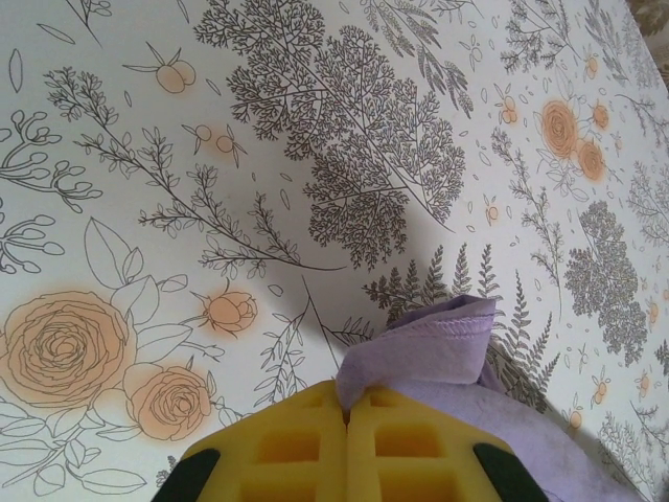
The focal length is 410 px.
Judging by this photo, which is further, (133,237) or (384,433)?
(133,237)

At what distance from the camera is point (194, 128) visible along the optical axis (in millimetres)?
159

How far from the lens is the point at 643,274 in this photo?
1.067 ft

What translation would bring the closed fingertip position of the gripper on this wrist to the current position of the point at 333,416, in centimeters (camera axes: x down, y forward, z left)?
(-0.4, -2.0, 0.3)

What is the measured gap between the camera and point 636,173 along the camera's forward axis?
326 millimetres

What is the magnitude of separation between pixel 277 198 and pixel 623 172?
0.290m

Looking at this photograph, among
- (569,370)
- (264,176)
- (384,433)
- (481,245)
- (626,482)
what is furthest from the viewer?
(626,482)

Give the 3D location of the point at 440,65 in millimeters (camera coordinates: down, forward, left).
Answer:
(-103, 224, -57)

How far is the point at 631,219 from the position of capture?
1.048 ft

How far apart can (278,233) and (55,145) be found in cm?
8.4

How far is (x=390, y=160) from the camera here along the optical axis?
0.204 meters

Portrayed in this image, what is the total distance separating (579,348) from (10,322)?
1.023 ft

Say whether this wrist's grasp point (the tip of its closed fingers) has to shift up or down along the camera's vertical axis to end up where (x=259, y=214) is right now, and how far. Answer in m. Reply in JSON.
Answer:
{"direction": "up", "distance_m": 0.050}

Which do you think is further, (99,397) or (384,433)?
(99,397)

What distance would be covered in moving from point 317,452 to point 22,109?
0.468 feet

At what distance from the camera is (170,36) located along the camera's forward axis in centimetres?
15.5

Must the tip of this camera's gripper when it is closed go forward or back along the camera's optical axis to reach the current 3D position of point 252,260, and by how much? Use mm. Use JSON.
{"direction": "forward", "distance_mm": 74}

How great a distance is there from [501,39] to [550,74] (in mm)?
50

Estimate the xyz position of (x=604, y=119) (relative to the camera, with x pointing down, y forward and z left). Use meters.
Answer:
(-0.100, 0.306, -0.203)

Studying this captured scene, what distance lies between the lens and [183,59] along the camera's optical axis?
0.516ft

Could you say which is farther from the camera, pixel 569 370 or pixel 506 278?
pixel 569 370

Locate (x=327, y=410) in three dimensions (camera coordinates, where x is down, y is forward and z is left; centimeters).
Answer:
(3.0, 7.7, 0.2)

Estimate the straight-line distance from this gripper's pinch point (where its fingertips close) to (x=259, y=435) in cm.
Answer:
2.9

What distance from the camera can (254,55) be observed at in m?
0.172

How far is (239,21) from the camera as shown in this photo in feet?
0.554

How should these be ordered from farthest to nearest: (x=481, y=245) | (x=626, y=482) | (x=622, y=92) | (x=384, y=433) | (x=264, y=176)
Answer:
(x=622, y=92)
(x=626, y=482)
(x=481, y=245)
(x=264, y=176)
(x=384, y=433)

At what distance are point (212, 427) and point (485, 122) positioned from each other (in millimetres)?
215
